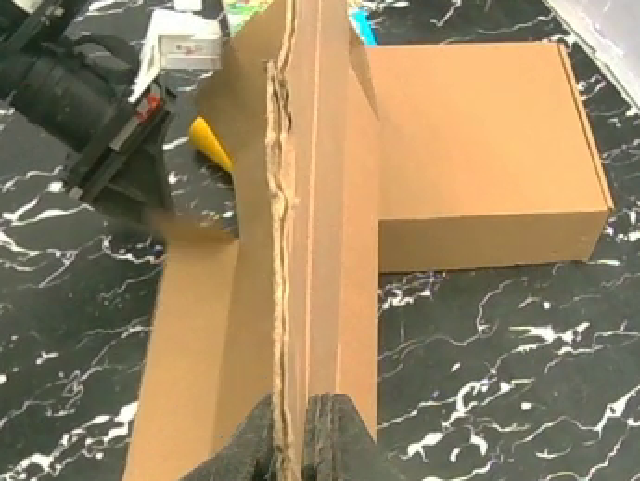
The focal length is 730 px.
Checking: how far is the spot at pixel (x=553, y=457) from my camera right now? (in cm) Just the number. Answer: 51.1
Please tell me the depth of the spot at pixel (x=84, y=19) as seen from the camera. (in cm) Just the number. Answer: 75.2
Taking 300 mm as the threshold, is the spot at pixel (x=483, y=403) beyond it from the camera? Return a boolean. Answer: True
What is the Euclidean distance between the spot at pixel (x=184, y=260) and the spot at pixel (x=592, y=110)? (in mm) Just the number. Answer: 407
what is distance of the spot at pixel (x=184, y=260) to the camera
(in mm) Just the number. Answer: 586
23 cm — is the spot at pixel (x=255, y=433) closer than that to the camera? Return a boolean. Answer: True
